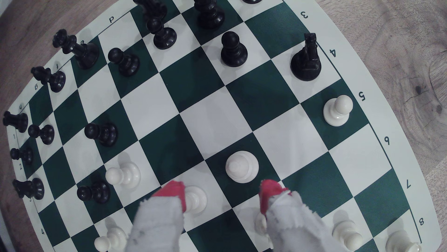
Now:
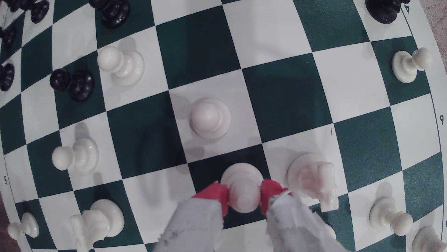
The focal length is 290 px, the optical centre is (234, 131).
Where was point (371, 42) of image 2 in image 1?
[300, 103]
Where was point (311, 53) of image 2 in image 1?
[252, 132]
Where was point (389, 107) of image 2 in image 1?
[327, 152]
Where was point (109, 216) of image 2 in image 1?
out of view
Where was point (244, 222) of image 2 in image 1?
out of view
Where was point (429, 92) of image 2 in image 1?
[367, 122]
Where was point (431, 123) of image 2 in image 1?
[375, 147]
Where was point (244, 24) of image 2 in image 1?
[198, 124]
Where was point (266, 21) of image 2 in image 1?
[213, 117]
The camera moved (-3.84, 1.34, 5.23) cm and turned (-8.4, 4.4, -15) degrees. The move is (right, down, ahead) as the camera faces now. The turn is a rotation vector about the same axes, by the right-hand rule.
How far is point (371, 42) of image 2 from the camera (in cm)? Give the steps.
Same point in image 1: (300, 103)
Lens distortion: too large to triangulate
Depth by eye ≈ 13.5 cm
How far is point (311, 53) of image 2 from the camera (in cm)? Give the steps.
Same point in image 1: (252, 132)
Lens distortion: too large to triangulate
Depth by eye ≈ 13.6 cm
